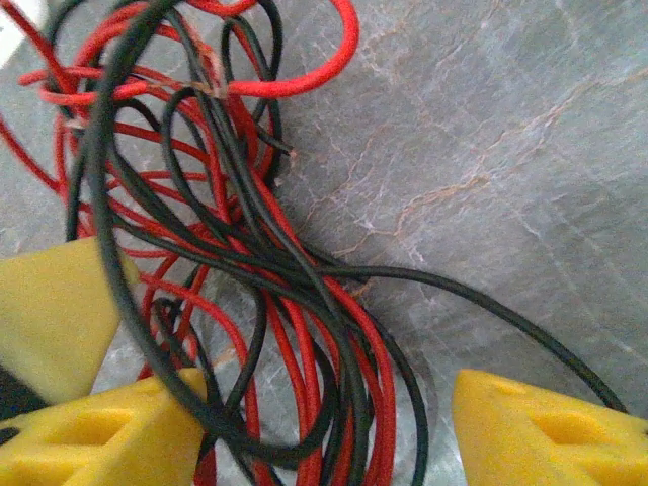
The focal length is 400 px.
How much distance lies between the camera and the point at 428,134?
0.12m

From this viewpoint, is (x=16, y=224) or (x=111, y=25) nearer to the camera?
(x=111, y=25)

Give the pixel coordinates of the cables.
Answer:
[289, 334]

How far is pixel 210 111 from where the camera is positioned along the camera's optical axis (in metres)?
0.12

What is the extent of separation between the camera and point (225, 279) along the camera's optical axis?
0.527 ft

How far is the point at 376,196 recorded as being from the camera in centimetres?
12.6

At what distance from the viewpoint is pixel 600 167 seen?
96 mm

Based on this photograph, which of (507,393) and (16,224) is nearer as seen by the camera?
(507,393)

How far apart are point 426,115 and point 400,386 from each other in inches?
3.27

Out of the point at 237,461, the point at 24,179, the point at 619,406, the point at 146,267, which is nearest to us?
the point at 619,406

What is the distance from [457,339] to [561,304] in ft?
0.10

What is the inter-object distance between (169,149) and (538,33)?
0.344 feet

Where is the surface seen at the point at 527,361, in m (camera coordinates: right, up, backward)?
(0.053, -0.033, -0.105)

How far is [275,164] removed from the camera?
14.4 cm

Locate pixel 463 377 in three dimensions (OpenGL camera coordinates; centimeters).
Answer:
(3.0, -3.0, -8.7)

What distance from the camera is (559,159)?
100 mm

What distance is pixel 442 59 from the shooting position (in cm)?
11.4
